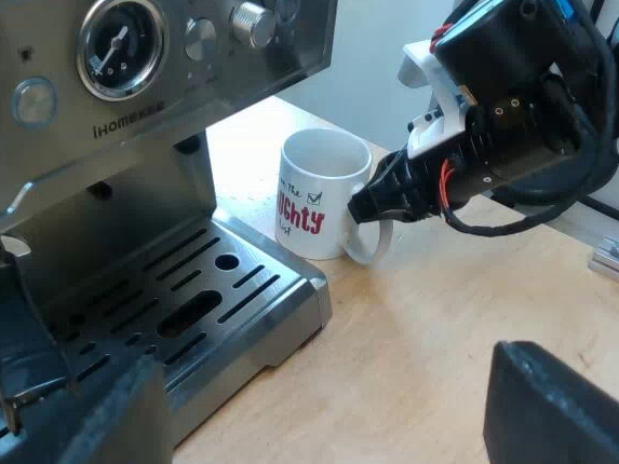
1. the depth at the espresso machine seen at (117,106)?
Approximately 28.1 centimetres.
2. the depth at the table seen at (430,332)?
Approximately 54.6 centimetres.
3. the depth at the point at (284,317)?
Approximately 47.5 centimetres.
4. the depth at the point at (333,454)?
Approximately 44.9 centimetres.
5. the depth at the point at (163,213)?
Approximately 50.8 centimetres.
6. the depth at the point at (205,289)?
Approximately 48.2 centimetres.
